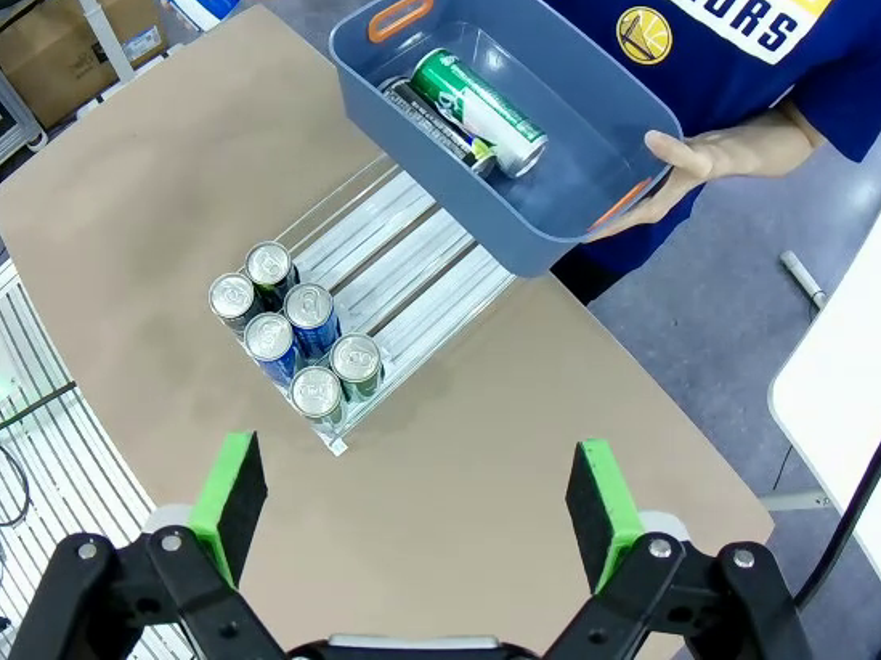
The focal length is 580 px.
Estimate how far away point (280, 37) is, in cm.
90.2
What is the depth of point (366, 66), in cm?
52.4
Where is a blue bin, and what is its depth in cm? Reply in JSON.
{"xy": [466, 8], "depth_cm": 55.3}
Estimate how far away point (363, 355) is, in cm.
58.2
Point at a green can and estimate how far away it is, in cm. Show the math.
Pixel: (462, 97)
Endpoints: (422, 58), (535, 161)
Size in pixels = sqrt((535 - 422)^2 + (161 - 58)^2) = 153 px
Physical size: about 13.8 cm
Distance = focal length * physical size / size in pixels = 580 * 13.8 / 153 = 52.3 cm
